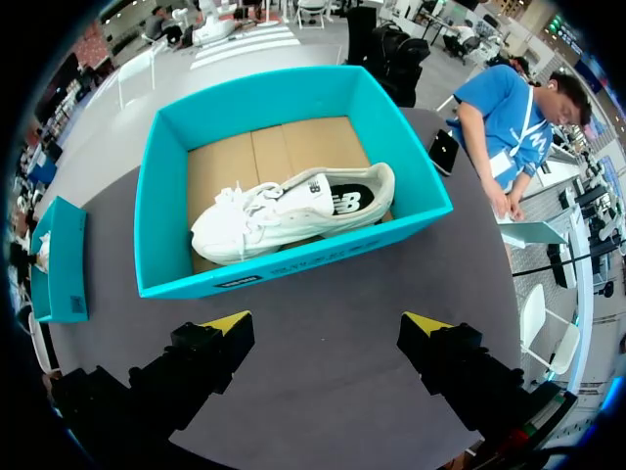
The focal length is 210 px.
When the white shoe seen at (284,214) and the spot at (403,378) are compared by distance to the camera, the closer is the white shoe seen at (284,214).
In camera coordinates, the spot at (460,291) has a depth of 337 mm.
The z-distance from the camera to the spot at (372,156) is 357 mm.
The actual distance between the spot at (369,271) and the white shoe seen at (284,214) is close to 175 mm.
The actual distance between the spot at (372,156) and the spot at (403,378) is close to 409 mm.
